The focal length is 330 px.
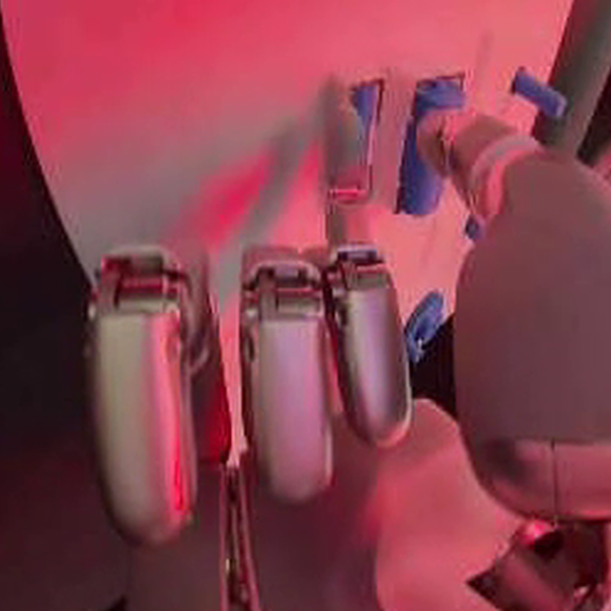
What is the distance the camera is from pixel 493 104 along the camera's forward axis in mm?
201

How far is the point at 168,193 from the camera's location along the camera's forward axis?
12.2 cm

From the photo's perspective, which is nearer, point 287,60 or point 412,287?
point 287,60

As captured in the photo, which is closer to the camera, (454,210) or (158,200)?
(158,200)

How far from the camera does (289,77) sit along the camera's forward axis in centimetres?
11.9

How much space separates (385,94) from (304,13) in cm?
5.0

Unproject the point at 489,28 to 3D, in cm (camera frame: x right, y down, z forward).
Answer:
(11.0, -14.0, 15.4)

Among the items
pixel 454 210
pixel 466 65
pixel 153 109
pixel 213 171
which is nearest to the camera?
pixel 153 109

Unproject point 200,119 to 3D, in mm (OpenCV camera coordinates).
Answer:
(-40, -51, 112)

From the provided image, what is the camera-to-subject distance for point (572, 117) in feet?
1.161

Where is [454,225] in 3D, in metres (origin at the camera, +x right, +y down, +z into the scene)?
(0.134, -0.056, 0.276)

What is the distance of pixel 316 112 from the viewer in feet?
0.443

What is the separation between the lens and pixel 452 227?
276mm

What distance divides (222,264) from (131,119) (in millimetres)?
69

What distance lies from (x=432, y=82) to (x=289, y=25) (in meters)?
0.077

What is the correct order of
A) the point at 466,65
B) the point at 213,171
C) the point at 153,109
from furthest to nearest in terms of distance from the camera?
the point at 466,65 → the point at 213,171 → the point at 153,109

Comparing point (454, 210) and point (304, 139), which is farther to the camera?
point (454, 210)

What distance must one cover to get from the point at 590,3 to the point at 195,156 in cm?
42.5

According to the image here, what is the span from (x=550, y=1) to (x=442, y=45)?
0.489 feet

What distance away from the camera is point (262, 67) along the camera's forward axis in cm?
11.1

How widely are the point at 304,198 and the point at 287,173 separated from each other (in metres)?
0.017

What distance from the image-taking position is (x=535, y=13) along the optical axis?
6.59 inches

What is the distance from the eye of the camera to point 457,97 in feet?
0.442
